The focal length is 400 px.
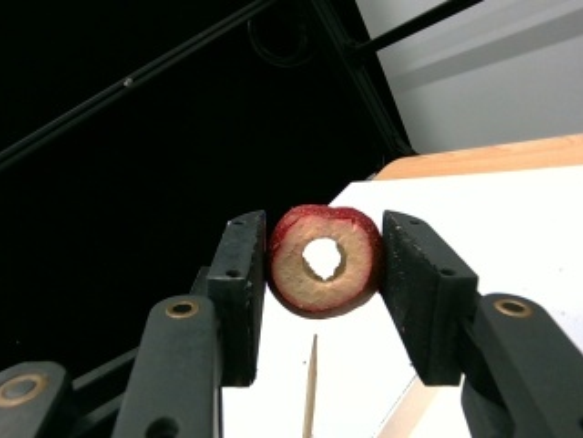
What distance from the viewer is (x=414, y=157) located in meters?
0.627

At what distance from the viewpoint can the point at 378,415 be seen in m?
0.268

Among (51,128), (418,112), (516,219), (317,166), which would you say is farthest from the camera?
(418,112)

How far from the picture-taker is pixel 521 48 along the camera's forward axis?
137.1 cm

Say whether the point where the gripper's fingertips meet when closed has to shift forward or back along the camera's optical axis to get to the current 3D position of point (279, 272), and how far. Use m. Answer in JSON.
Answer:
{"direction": "back", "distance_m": 0.030}

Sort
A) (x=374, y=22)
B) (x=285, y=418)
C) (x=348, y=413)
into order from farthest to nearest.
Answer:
(x=374, y=22) → (x=285, y=418) → (x=348, y=413)

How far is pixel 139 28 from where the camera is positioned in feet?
3.654

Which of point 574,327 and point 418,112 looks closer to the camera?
point 574,327

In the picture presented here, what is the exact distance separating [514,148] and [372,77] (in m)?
1.380

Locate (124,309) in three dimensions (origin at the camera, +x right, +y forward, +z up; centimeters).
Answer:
(-47.2, 112.0, -25.6)

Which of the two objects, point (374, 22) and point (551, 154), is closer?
point (551, 154)

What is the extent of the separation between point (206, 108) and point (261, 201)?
0.351m

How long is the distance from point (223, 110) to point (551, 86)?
114.0 cm

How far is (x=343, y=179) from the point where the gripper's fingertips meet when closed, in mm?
1476

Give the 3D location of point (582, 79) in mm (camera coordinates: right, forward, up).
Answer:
(963, 1301, 462)

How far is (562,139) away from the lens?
1.460ft

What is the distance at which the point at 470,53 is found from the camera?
1500 mm

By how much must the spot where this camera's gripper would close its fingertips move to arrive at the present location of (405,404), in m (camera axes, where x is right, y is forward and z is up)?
(0.063, 0.136, -0.110)

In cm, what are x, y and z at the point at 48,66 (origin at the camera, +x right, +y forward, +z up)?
(-61.3, 99.0, 38.4)

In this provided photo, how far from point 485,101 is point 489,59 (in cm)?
16.5

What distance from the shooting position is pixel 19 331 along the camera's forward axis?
0.985 meters

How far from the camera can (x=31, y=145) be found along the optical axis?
3.166 ft

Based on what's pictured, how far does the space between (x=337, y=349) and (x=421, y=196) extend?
0.765 feet

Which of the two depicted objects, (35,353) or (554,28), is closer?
(35,353)

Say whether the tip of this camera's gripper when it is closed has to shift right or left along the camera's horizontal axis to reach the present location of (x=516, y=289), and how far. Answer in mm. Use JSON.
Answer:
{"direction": "right", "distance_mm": 157}

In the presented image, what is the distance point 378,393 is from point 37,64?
110.6cm

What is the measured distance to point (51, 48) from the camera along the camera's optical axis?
994 mm
